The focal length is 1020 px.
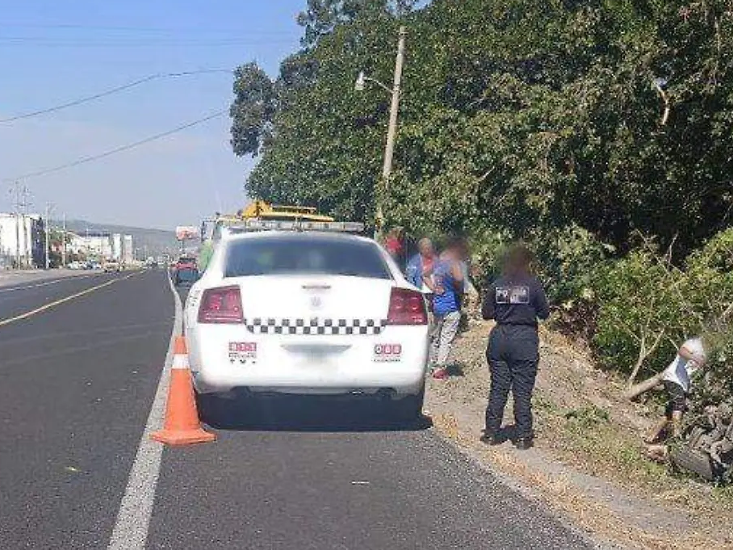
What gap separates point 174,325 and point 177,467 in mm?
13993

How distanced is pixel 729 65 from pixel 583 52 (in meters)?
4.11

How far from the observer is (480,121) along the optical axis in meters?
19.5

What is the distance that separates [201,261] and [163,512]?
8830mm

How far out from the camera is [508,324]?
7.68m

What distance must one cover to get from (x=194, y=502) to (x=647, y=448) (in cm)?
423

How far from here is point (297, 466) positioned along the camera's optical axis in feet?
22.6

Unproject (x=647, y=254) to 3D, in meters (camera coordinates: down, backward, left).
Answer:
(-0.31, -15.69, -4.27)

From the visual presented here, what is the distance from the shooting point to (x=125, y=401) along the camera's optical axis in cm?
976

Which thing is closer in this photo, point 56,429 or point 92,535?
point 92,535

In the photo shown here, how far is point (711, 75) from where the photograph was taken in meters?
14.8

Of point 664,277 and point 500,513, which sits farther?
point 664,277

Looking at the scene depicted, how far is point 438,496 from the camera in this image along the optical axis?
6202 millimetres

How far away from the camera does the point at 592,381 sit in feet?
45.8

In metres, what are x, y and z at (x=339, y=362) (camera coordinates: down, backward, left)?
(0.65, -7.58, 0.21)

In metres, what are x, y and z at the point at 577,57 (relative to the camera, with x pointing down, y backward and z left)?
(-4.04, -19.30, -3.92)

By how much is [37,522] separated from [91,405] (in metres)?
4.18

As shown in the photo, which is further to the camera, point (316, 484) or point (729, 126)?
point (729, 126)

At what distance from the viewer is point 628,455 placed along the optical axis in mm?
7587

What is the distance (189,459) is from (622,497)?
9.59ft

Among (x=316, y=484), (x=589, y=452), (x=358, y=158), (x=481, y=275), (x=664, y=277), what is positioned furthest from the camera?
(x=358, y=158)

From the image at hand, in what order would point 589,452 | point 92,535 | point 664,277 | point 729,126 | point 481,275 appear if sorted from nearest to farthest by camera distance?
point 92,535 → point 589,452 → point 664,277 → point 729,126 → point 481,275

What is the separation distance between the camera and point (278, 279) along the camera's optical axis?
766 cm
